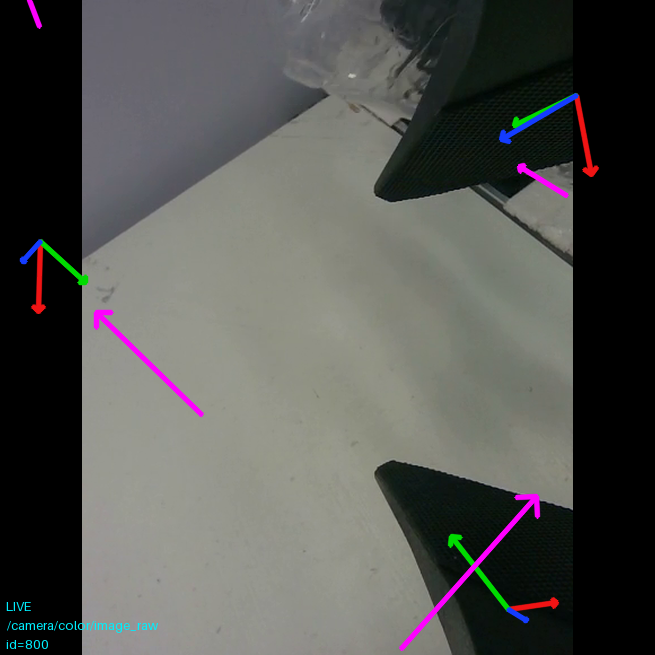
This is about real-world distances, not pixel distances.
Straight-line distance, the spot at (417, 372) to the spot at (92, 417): 0.369m.
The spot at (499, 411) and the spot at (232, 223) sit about 0.405m from each other.
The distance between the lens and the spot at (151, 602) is 0.391m.
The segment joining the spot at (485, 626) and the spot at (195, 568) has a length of 0.387m.
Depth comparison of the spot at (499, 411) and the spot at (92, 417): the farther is the spot at (92, 417).
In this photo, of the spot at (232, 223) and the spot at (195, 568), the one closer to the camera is the spot at (195, 568).
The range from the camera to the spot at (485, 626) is 0.072m.
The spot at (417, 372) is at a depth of 0.414m.
